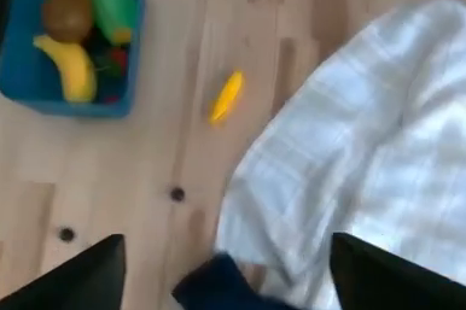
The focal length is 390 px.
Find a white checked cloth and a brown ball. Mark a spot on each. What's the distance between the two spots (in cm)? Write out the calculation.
White checked cloth: pixel (385, 158), depth ≈ 40.8 cm
Brown ball: pixel (65, 9), depth ≈ 38.2 cm
Gap in the image plane ≈ 35.8 cm
Depth gap = 40.8 − 38.2 = 2.6 cm
Straight-line distance = √(gap in the image plane² + depth gap²) = √(35.8² + 2.6²) = 35.9 cm
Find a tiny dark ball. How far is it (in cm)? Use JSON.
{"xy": [65, 232], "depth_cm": 41.2}
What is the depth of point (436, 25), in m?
0.397
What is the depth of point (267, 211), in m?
0.406
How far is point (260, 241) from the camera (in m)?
0.408
